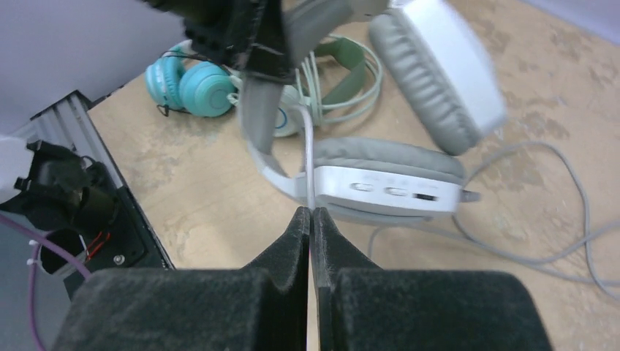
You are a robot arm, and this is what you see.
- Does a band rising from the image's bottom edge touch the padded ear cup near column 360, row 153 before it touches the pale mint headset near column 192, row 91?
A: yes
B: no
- A
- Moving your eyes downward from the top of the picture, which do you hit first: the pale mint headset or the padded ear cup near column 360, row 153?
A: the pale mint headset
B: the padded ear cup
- A
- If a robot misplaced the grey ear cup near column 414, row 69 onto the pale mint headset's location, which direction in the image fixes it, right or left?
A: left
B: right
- B
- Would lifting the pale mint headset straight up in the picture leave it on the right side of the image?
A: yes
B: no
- B
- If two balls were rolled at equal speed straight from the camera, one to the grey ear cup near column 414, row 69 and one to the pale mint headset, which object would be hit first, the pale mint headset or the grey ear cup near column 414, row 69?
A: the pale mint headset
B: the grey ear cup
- B
